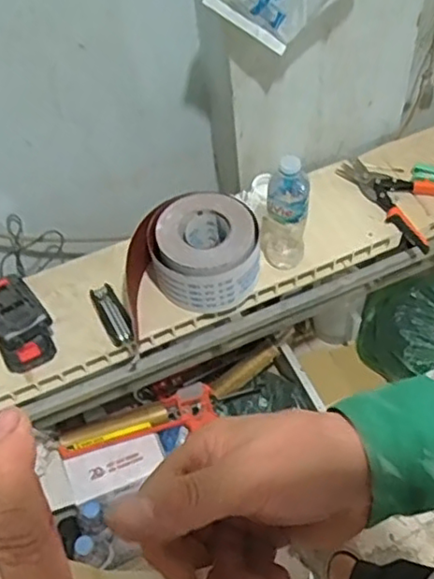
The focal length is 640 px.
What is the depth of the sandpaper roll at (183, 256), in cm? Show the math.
Edges: (238, 199), (137, 339)
Real size: about 27.7 cm
Size in the image = sqrt((238 - 137)^2 + (339 - 199)^2) = 173 px
Depth = focal length * real size / size in the image = 640 * 27.7 / 173 = 102.5 cm
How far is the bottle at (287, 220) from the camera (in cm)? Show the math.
Edges: (291, 155), (278, 269)
Real size: about 18.0 cm
Size in the image = sqrt((291 - 278)^2 + (269 - 155)^2) = 115 px
Depth = focal length * real size / size in the image = 640 * 18.0 / 115 = 100.2 cm
